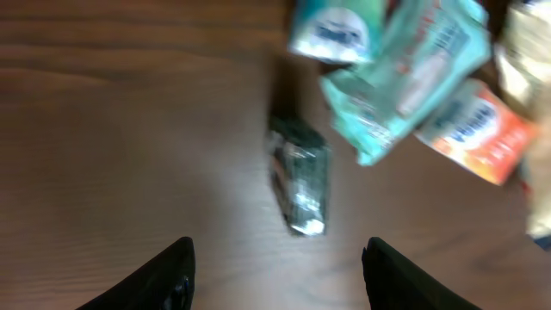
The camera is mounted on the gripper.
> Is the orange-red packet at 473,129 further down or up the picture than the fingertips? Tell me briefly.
In the picture, the orange-red packet at 473,129 appears further up.
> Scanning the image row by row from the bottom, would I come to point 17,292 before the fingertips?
Yes.
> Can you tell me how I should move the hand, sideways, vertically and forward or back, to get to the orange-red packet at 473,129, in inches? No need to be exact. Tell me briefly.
Looks like 5 inches to the right, 0 inches up and 4 inches forward.
